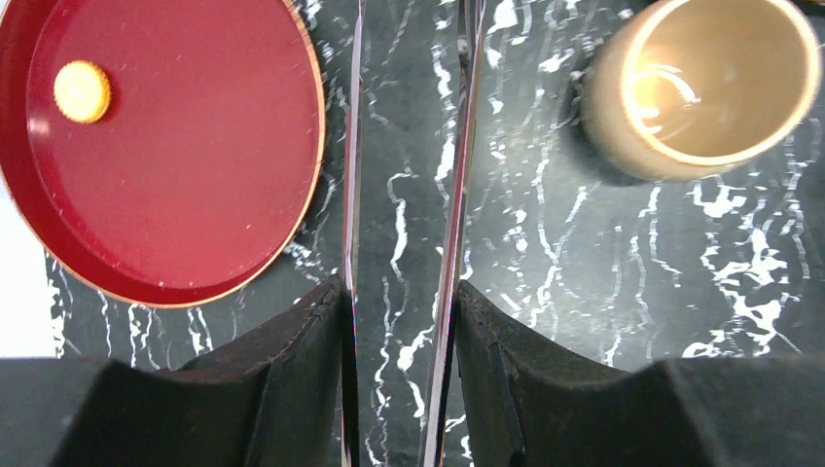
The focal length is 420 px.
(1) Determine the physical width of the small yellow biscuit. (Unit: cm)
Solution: 4.9 cm.
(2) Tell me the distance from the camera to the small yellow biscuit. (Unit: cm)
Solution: 34.7 cm.
